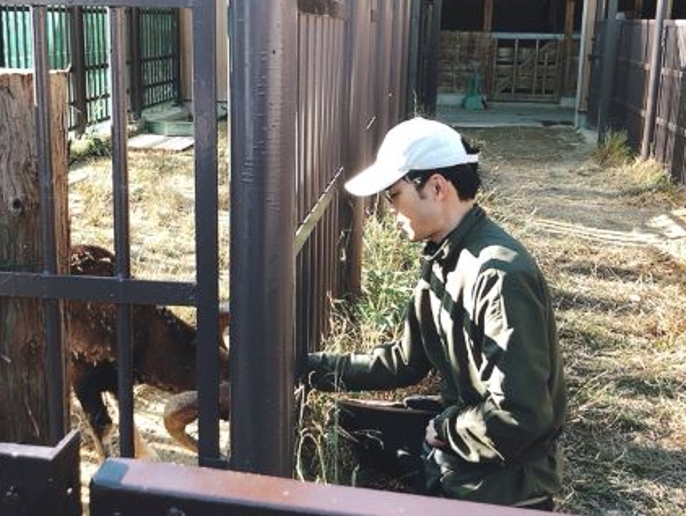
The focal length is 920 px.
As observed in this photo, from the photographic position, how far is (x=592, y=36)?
1665 centimetres

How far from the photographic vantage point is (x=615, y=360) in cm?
492

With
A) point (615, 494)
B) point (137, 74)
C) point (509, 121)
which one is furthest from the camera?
point (509, 121)

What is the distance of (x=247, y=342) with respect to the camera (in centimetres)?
223

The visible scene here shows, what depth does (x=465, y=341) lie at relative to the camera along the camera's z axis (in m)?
2.75

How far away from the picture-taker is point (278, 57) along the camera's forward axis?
2.04 meters

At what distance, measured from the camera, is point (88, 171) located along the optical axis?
393 inches

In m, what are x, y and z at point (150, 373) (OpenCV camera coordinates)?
(-0.75, 0.45, 3.58)

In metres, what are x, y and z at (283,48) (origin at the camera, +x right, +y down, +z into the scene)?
(-0.13, -0.47, 2.05)

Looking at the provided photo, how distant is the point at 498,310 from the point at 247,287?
728 mm

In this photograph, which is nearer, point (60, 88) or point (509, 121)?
point (60, 88)

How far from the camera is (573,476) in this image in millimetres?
3687

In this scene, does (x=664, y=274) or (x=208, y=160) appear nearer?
(x=208, y=160)

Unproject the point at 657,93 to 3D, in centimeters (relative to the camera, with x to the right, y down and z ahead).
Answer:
(367, -192, 1079)

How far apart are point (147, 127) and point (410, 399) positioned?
11.1 meters

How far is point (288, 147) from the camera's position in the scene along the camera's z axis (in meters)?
2.15

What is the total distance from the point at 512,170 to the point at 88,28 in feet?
18.8

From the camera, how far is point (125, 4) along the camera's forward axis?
2.04 metres

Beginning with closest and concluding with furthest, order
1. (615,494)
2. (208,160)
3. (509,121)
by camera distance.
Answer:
(208,160) → (615,494) → (509,121)

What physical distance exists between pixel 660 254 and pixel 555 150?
251 inches

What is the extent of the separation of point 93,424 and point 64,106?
4.99 ft

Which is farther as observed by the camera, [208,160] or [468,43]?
[468,43]

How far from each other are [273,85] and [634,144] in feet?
35.6
